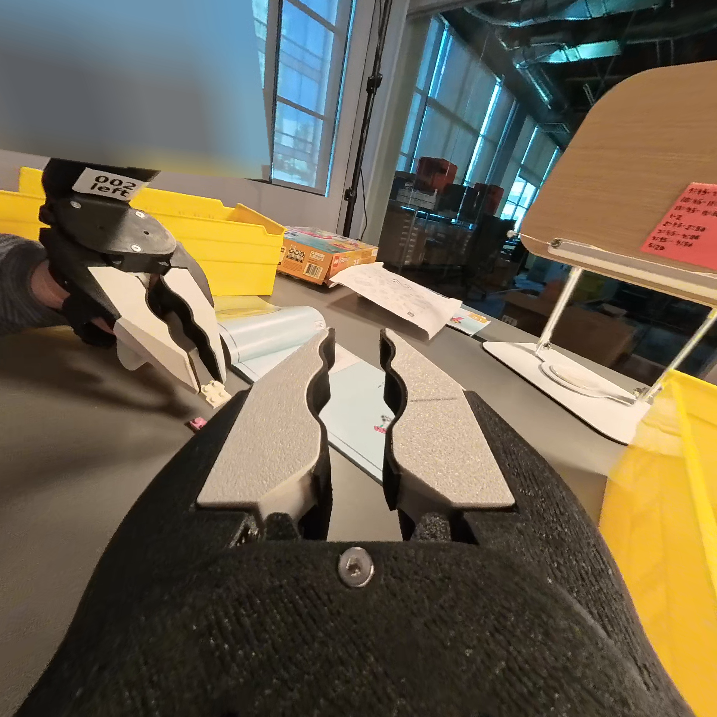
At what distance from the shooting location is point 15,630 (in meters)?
0.11

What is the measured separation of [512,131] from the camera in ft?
16.16

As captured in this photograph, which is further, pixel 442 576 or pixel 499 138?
pixel 499 138

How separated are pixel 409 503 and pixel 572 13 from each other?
14.995ft

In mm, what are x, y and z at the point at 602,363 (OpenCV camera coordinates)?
(1932, 37, 2385)

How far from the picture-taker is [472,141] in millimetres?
4655

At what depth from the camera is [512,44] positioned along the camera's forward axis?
341.4cm

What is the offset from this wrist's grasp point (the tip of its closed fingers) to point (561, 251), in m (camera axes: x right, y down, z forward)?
(0.266, -0.126, 0.239)

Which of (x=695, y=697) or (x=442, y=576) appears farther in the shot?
(x=695, y=697)

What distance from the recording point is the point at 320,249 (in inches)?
21.37

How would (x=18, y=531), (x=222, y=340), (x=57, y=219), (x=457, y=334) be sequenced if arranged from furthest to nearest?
(x=457, y=334)
(x=222, y=340)
(x=57, y=219)
(x=18, y=531)

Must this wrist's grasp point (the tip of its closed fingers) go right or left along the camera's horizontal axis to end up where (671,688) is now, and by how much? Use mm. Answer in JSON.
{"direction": "right", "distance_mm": 44}

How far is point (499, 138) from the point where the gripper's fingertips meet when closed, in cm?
637.2

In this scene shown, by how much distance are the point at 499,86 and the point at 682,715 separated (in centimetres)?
626.8

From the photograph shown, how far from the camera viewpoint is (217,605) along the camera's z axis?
4.6 centimetres

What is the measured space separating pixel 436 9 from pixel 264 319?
12.851 ft

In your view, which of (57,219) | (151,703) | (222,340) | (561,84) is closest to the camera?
(151,703)

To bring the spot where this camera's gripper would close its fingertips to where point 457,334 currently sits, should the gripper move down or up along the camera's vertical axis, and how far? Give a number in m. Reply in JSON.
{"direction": "up", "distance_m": 0.027}

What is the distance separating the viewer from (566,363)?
18.72 inches

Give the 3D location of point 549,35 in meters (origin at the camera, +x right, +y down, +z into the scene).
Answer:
(1.997, -3.372, 3.138)

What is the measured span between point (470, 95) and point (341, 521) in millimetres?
5749

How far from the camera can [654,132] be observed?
35.6 centimetres

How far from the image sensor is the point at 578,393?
392 millimetres

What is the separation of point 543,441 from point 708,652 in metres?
0.24

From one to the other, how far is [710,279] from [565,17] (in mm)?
4272

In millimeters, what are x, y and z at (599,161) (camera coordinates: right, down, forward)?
(315, -257, 392)

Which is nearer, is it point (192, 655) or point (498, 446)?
point (192, 655)
